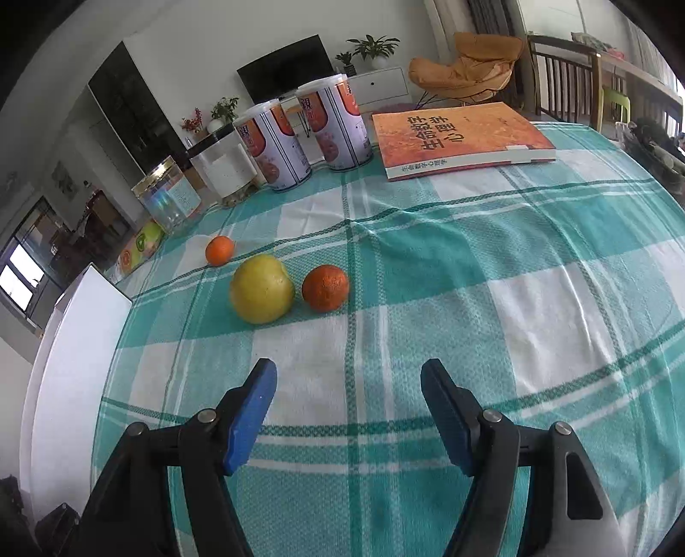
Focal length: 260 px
Input: With only the camera's flash as light, would the yellow-green apple receive more flash light than the small tangerine at (x=219, y=251)?
Output: Yes
Input: If this photo were flipped left to right, would the orange book appear to the left or right of the dark orange at (x=325, y=287)?
Output: Left
Input: Which half of a mirrored copy of this photo contains the orange book, right or left?
Output: Left
Input: To get the white jar more centred, should the arm rotate the camera a bit left?
Output: Yes
Input: If the picture were mirrored top-to-bottom, would the small tangerine at (x=219, y=251) then sit nearer the top edge than the orange book?
Output: Yes
Input: If a function returns true when its first argument is nearer the camera, does `check(the small tangerine at (x=219, y=251), the dark orange at (x=325, y=287))` return true?
Output: No
